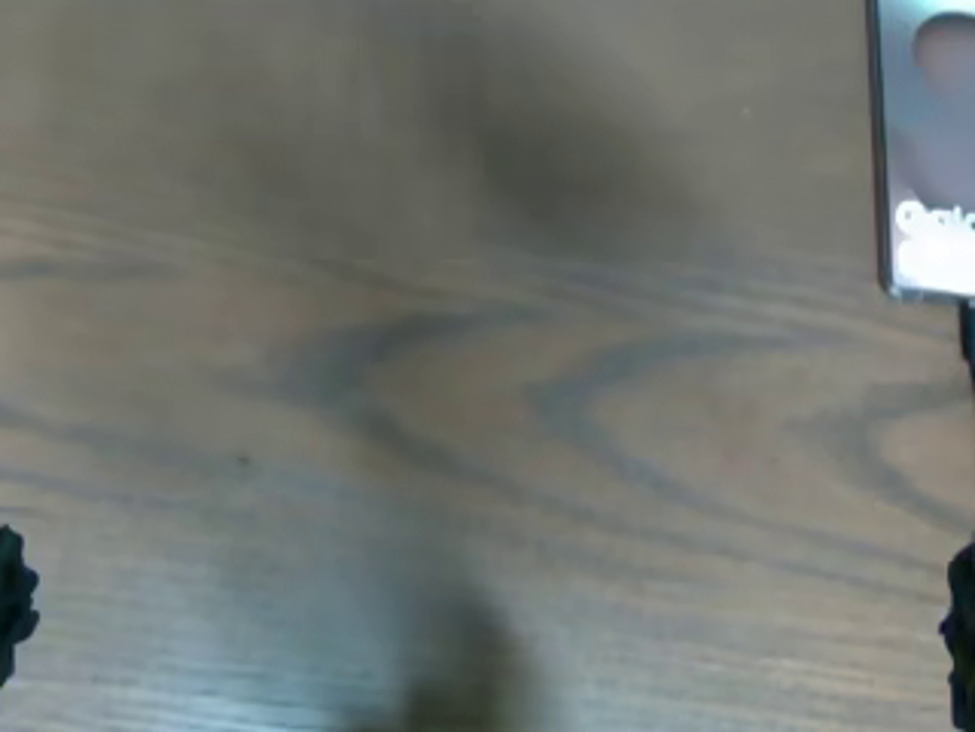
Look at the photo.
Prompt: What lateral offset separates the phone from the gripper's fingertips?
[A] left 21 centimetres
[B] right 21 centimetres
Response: B

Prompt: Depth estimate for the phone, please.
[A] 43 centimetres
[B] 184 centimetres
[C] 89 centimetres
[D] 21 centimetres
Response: A

